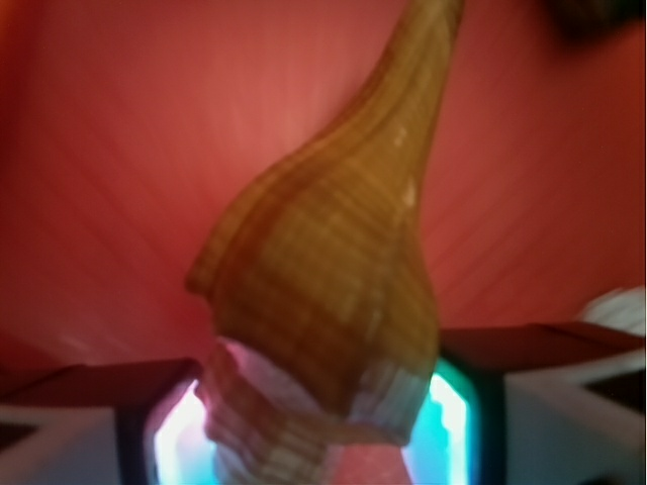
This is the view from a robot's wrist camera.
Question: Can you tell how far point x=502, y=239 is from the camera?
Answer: 9.2 centimetres

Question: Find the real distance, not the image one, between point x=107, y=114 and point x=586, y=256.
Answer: 13.9 centimetres

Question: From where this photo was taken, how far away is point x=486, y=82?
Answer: 8.5 centimetres

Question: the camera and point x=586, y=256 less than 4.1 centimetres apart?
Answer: No

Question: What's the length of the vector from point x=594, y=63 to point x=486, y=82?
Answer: 4.0 centimetres

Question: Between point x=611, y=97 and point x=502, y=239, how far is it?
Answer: 5.8 centimetres

